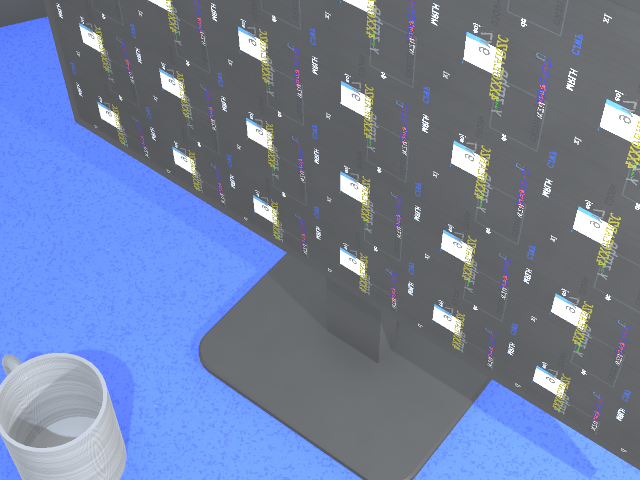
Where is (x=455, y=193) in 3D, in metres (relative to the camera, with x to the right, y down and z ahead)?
(0.086, -0.029, 0.707)

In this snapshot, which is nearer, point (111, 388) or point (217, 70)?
point (217, 70)

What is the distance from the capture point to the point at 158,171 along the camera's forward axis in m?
0.953

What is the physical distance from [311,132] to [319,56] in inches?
2.92

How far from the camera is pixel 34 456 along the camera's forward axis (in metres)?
0.809

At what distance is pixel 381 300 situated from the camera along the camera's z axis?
853 mm

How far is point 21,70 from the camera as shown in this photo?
118.9 cm

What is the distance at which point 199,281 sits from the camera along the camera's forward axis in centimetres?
101.4

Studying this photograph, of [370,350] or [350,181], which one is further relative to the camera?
[370,350]

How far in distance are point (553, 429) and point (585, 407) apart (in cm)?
15.2

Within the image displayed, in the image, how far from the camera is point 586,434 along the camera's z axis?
0.792 metres

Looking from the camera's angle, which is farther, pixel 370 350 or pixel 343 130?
pixel 370 350

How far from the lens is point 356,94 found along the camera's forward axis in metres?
0.706

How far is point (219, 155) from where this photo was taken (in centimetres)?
86.8

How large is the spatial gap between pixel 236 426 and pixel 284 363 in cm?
6.7

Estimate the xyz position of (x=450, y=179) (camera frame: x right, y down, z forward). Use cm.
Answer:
(8.2, -3.8, 70.1)

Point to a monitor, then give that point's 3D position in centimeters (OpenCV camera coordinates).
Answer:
[396,200], at (5.1, -2.7, 75.4)

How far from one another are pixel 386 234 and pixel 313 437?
0.206 metres
